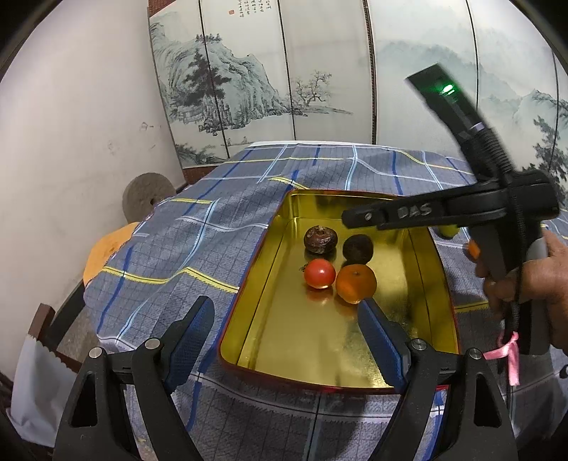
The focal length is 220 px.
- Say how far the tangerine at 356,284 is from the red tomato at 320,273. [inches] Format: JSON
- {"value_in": 1.5}
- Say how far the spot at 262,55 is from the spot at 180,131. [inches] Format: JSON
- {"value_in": 33.4}
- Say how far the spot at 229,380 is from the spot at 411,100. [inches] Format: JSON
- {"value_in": 41.1}
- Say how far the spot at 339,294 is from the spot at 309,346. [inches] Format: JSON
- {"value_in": 2.2}
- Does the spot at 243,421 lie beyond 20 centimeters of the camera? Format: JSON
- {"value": false}
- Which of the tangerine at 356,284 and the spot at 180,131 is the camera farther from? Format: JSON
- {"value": "spot at 180,131"}
